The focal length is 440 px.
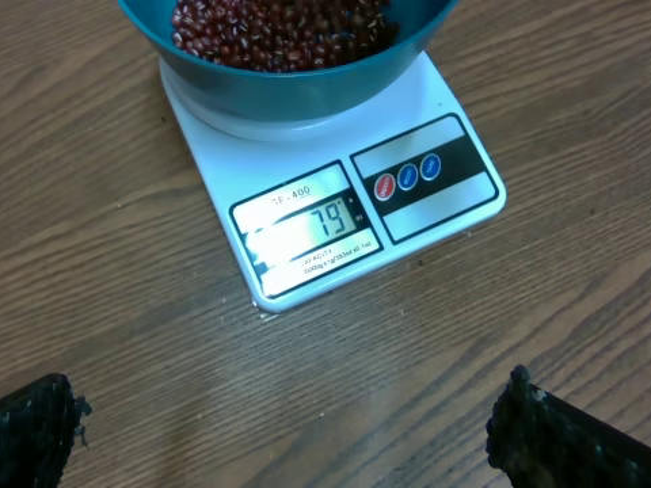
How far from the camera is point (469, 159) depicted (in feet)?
0.831

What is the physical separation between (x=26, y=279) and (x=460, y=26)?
0.317 m

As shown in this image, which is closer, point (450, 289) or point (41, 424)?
point (41, 424)

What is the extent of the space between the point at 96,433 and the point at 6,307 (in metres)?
0.089

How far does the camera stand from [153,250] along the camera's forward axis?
247mm

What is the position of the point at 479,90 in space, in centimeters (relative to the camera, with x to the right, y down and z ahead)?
(9.8, -9.9, 28.9)

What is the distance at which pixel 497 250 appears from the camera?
10.16 inches

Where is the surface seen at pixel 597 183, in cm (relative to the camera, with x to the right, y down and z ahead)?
(16.2, -3.6, 27.3)

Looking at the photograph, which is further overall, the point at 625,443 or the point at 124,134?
the point at 124,134

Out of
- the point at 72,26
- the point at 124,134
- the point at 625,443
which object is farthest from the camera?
the point at 72,26

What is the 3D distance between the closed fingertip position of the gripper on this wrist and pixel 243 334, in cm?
14.7

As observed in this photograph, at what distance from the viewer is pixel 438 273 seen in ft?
0.828

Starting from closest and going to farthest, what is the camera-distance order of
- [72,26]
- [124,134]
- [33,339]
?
[33,339] < [124,134] < [72,26]

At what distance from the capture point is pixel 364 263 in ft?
0.775

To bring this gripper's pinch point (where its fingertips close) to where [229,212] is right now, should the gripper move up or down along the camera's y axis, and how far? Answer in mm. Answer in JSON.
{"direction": "up", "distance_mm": 51}

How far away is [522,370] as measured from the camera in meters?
0.238

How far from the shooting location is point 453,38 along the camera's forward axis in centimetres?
30.0

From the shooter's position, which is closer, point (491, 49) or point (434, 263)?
point (434, 263)

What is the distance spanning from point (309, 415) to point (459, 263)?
0.117 m

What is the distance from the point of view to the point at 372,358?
0.237 metres

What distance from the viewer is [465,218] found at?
24.7cm

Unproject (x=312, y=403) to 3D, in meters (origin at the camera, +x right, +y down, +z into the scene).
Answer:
(-0.007, 0.083, 0.228)

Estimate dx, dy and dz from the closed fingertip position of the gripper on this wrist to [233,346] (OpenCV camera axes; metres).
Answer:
(-0.042, 0.021, 0.139)

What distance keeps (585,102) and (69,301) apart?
33.5cm

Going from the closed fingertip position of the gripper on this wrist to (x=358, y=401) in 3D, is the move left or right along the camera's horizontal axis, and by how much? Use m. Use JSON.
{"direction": "right", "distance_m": 0.025}

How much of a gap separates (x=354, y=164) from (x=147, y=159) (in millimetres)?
127

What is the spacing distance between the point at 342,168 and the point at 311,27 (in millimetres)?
77
